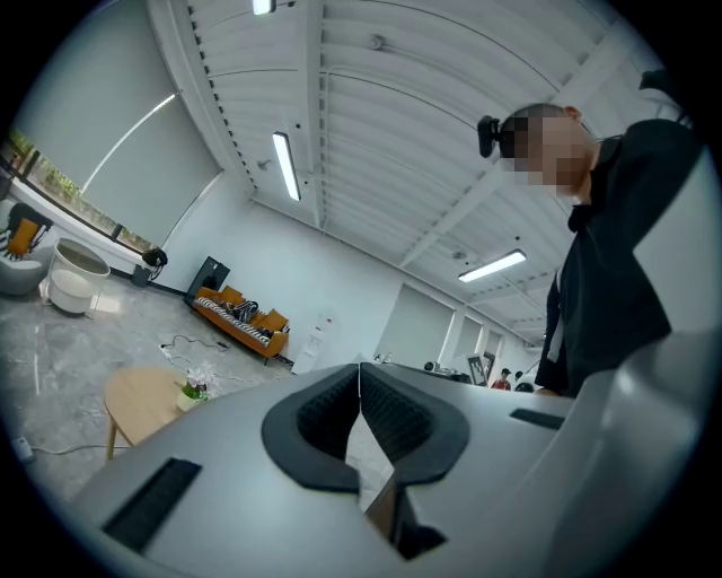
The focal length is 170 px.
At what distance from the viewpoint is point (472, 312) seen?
3.965 meters

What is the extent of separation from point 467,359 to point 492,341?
5.406 meters

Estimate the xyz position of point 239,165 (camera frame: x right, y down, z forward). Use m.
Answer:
(-2.467, -2.471, 2.658)

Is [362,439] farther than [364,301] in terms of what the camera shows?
No

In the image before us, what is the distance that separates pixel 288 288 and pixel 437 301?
11.191 ft

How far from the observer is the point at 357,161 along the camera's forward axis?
6.361 feet

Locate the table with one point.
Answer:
[132,403]

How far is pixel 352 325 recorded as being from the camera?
3384 mm

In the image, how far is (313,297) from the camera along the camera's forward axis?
11.143 feet

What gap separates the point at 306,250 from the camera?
361.4 centimetres

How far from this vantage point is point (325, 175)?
2.360 meters

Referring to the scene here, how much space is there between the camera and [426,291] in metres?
3.871

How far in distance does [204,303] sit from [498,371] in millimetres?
7048

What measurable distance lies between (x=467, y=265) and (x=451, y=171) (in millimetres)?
1891

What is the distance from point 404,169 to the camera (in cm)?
177.9

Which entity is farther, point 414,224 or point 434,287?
point 434,287

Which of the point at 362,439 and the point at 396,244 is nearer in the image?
the point at 362,439

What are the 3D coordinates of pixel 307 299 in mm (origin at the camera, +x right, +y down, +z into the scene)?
(-1052, 307, 3369)
